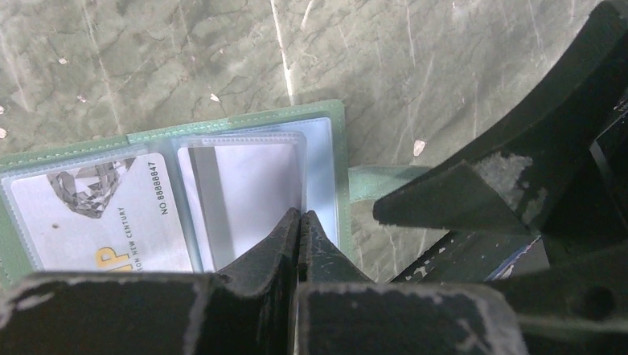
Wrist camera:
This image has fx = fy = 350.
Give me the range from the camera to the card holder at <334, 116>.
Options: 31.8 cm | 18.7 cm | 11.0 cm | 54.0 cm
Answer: 18.7 cm
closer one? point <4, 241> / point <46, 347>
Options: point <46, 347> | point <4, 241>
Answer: point <46, 347>
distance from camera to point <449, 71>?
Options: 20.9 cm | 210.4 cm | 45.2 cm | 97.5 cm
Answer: 20.9 cm
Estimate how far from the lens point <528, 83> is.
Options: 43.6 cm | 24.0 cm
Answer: 24.0 cm
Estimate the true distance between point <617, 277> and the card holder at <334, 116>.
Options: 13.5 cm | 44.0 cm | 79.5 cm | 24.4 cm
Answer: 13.5 cm
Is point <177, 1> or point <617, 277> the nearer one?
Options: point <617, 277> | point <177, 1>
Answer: point <617, 277>
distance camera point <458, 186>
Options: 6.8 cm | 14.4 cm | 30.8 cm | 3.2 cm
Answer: 14.4 cm
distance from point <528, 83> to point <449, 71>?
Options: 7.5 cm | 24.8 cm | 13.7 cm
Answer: 7.5 cm
